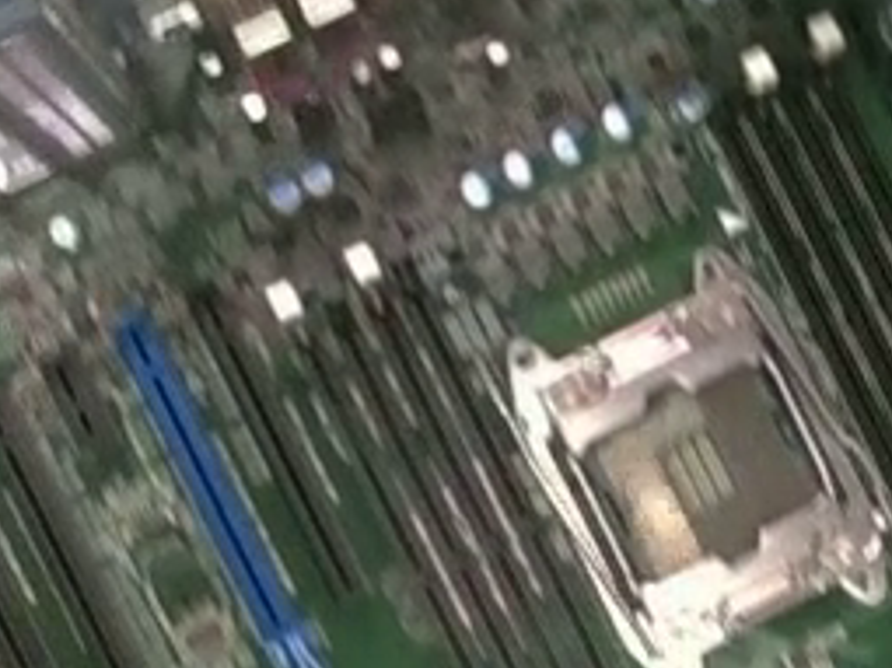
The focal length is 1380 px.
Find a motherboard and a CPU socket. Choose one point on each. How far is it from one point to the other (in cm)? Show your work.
Motherboard: pixel (494, 456), depth ≈ 36.3 cm
CPU socket: pixel (697, 463), depth ≈ 36.5 cm
Offset in the image plane ≈ 5.4 cm
Depth offset = 36.5 - 36.3 = 0.2 cm
Distance = sqrt(offset in the image plane^2 + depth offset^2) = sqrt(5.4^2 + 0.2^2) = 5.4 cm
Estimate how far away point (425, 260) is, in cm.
36.4
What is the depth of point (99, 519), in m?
0.36
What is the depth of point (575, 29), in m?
0.37
